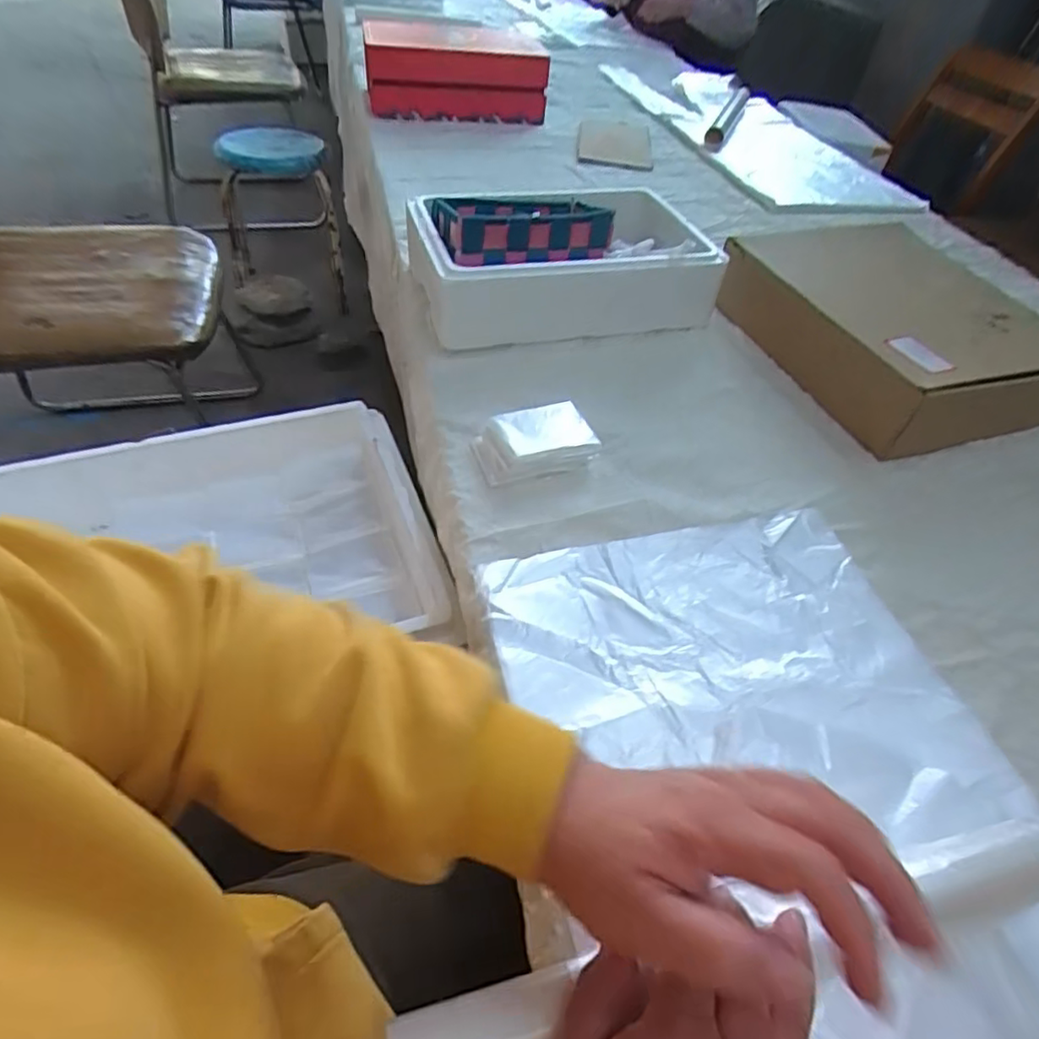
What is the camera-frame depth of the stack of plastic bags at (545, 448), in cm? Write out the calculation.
Edge pixels: (475, 457), (594, 432)
Physical size across the view ≈ 10.9 cm
Size in pixels = √((594 - 475)² + (457 - 432)²) = 122 px
Focal length ≈ 640 px
Distance from the camera = focal length · physical size / size in pixels = 640 · 10.9 / 122 = 57.2 cm
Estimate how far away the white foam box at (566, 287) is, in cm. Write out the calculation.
Edge pixels: (411, 273), (726, 259)
Physical size across the view ≈ 36.1 cm
Size in pixels = √((726 - 411)² + (273 - 259)²) = 315 px
Distance from the camera = focal length · physical size / size in pixels = 640 · 36.1 / 315 = 73.3 cm
